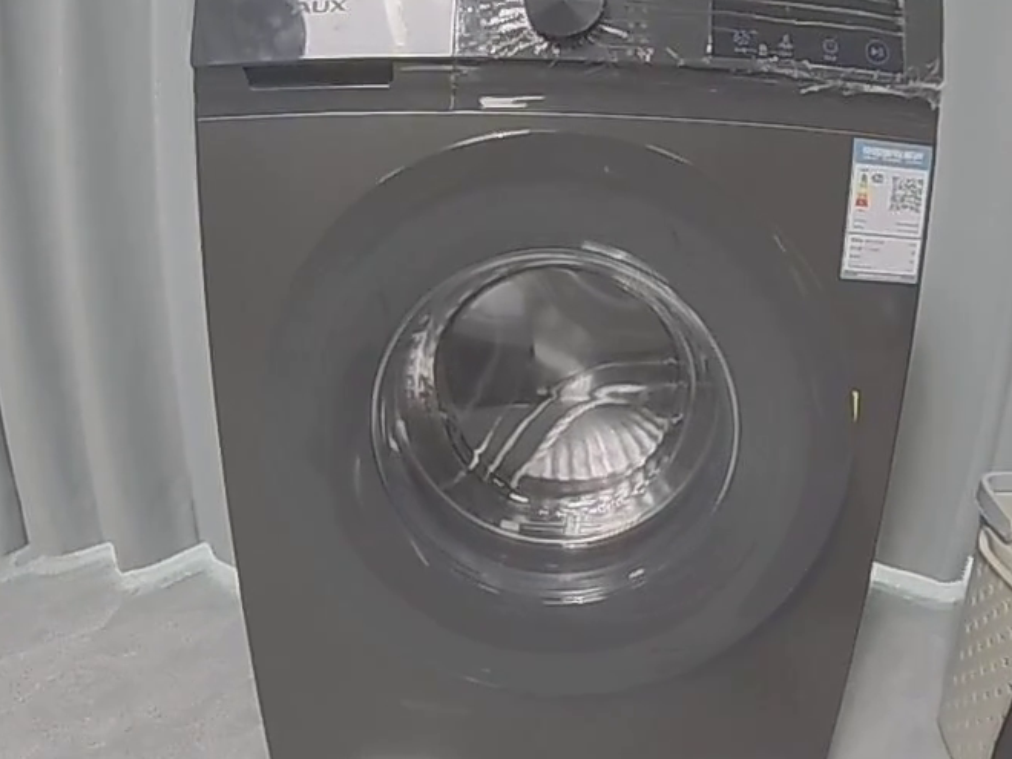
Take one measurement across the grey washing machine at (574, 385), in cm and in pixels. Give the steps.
Real size ≈ 58.2 cm
Edge pixels: (214, 372), (902, 398)
Apparent size = √((902 - 214)² + (398 - 372)²) = 688 px
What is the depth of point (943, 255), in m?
1.162
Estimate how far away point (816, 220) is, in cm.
59.1
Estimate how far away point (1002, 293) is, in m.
1.129
